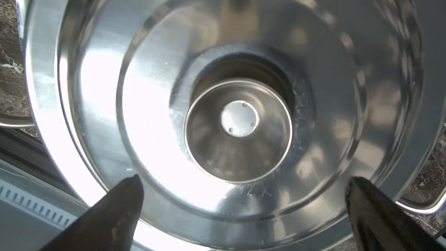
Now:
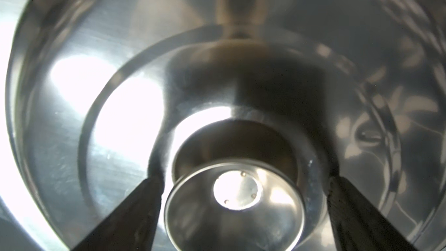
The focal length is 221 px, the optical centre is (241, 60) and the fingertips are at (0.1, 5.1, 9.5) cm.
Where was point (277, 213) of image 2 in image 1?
[270, 130]
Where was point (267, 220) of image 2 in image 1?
[263, 138]
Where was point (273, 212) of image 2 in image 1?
[267, 130]
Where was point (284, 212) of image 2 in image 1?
[275, 127]
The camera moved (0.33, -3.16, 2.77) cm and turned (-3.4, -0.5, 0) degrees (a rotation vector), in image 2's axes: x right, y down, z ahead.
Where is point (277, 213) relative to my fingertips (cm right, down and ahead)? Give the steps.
Match in image 1: (270, 130)
Lens distortion: small
With the camera's turn undone = (270, 130) rotated by (3.4, 0.5, 0) degrees = (271, 116)
Disparity in y = 116 − 213 = -97 px
Pixels from centre = 116 − 60 = 56 px
Depth = (focal length × move down − pixels from centre × move ahead) / disparity = (221 × (-3.16) − 56 × 2.77) / (-97) = (-698.36 − 155.12) / (-97) = -853.48 / (-97) = 8.8 cm
Right of the camera ≈ 1.4 cm
Down from the camera ≈ 5.7 cm
Offset = (right, down, depth) − fingertips = (1.4, 5.7, 8.8) − (0.1, 5.1, 9.5) = (1.3, 0.6, -0.7) cm
Would closing now pinch that exact spot? yes
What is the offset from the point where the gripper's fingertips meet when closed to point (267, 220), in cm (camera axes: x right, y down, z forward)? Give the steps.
Match in image 1: (263, 138)
Lens distortion: small
With the camera's turn undone = (263, 138) rotated by (3.4, 0.5, 0) degrees = (265, 124)
Disparity in y = 124 − 220 = -96 px
Pixels from centre = 124 − 60 = 64 px
Depth = (focal length × move down − pixels from centre × move ahead) / disparity = (221 × (-3.16) − 64 × 2.77) / (-96) = (-698.36 − 177.28) / (-96) = -875.64 / (-96) = 9.1 cm
Right of the camera ≈ 1.1 cm
Down from the camera ≈ 6.2 cm
Offset = (right, down, depth) − fingertips = (1.1, 6.2, 9.1) − (0.1, 5.1, 9.5) = (1.0, 1.1, -0.4) cm
Would closing now pinch that exact spot? yes
